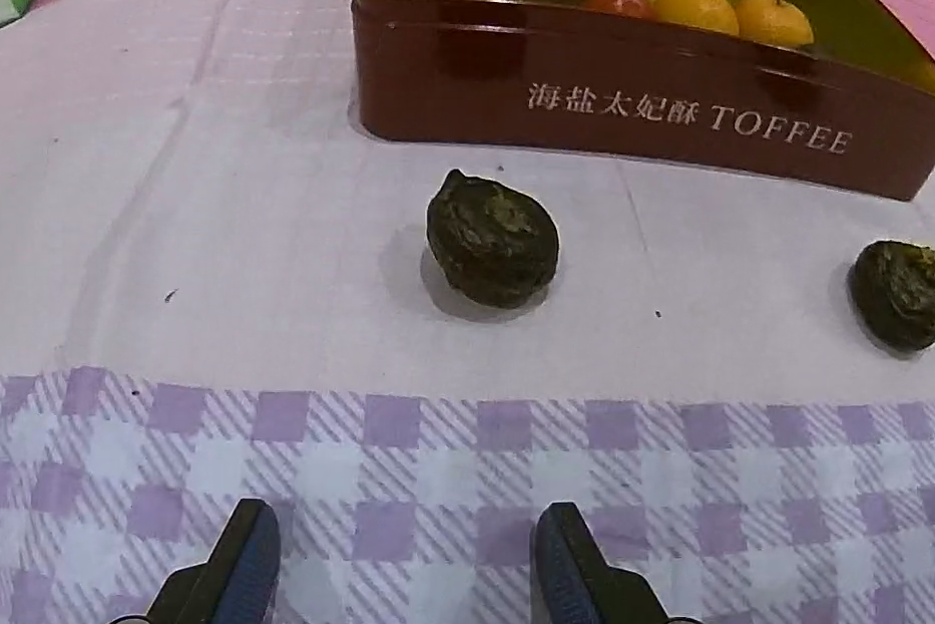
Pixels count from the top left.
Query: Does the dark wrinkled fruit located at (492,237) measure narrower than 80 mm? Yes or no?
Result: Yes.
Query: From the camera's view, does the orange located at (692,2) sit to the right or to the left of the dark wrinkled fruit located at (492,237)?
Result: Right.
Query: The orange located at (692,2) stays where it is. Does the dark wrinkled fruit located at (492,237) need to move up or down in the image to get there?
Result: Up.
